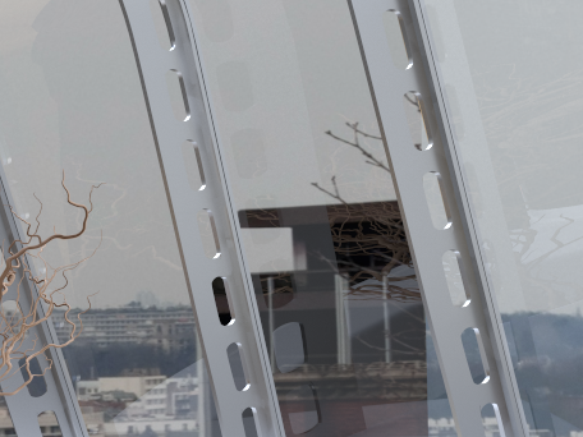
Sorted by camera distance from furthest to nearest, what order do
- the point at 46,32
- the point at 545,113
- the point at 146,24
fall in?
the point at 46,32, the point at 146,24, the point at 545,113

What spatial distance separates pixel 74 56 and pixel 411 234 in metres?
2.14

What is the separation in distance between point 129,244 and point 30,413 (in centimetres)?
114

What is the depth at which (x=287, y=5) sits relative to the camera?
459cm

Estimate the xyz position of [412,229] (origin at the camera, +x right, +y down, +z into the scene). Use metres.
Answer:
(0.43, 0.04, 4.06)

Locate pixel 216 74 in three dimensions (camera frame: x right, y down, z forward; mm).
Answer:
(-308, -600, 4903)

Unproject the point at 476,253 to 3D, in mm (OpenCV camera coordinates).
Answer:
(685, 129, 4172)

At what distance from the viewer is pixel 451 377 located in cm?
407

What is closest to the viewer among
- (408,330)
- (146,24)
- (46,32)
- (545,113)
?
(545,113)

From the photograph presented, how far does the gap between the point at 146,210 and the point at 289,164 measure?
910 mm

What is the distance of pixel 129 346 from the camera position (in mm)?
5601

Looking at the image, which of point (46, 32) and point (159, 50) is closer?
point (159, 50)

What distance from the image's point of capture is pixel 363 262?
4581mm

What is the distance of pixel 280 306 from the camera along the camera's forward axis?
4915 millimetres

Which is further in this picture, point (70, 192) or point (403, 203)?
point (70, 192)

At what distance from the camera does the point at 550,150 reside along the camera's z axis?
11.6 feet

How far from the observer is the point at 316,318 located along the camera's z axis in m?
4.80

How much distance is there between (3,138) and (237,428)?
2.02 meters

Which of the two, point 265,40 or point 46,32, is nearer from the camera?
point 265,40

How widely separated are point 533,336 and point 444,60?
1037mm

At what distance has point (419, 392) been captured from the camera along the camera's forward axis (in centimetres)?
452

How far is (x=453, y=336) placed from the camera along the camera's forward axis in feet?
13.5

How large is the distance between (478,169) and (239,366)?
166cm
